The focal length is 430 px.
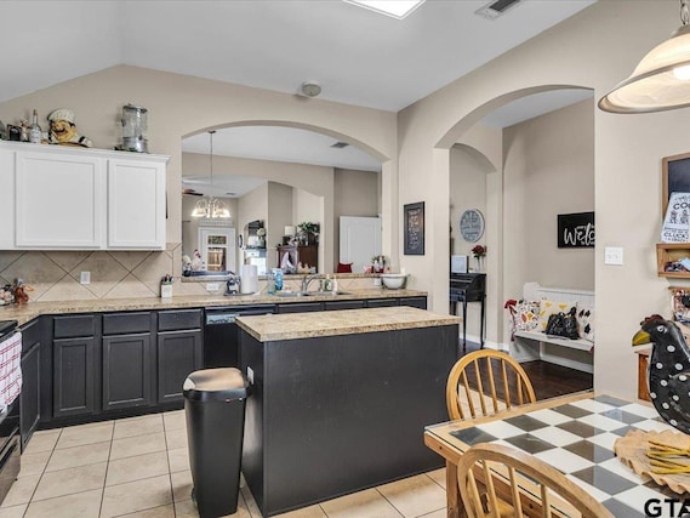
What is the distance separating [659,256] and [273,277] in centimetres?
342

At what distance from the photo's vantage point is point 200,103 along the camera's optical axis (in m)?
4.31

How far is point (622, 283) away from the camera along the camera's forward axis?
276cm

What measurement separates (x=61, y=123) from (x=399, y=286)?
360 cm

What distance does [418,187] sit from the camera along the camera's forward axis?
4.91 meters

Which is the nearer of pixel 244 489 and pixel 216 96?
pixel 244 489

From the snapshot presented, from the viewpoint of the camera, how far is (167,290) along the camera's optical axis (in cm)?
406

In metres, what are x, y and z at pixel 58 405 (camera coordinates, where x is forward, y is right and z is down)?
(3.34, -2.16, 1.11)

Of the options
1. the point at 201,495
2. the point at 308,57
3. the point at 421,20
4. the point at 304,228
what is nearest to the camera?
the point at 201,495

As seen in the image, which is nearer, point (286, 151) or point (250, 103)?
point (250, 103)

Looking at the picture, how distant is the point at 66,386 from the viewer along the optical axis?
336 centimetres

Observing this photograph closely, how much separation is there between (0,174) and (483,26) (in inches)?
151

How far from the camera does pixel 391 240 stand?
209 inches

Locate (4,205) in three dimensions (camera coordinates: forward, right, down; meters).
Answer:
(3.39, -2.61, -0.41)

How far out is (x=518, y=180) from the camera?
5696 millimetres

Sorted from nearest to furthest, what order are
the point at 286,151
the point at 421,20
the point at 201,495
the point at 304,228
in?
1. the point at 201,495
2. the point at 421,20
3. the point at 286,151
4. the point at 304,228

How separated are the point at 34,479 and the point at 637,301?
12.6ft

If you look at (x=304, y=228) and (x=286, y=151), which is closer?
(x=286, y=151)

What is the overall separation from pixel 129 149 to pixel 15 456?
8.09 feet

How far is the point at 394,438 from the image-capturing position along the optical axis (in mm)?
2542

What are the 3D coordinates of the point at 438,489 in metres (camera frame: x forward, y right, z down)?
(2.45, 0.53, 1.32)

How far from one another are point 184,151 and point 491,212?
4969 millimetres

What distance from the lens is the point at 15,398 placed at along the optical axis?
8.08ft
